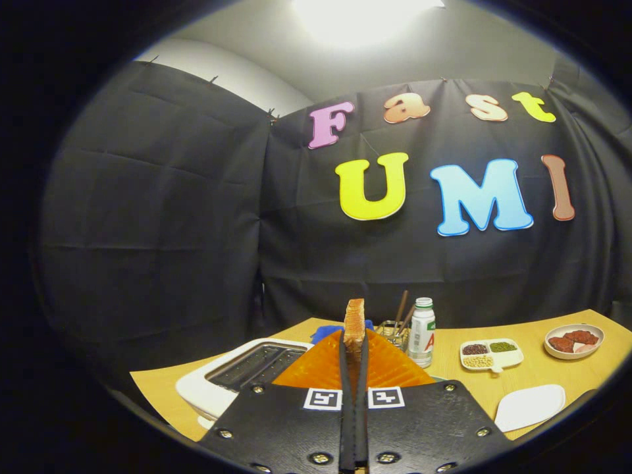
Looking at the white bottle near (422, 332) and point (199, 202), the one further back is point (199, 202).
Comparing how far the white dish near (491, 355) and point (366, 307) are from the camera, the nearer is the white dish near (491, 355).
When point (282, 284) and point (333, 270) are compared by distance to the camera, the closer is point (333, 270).
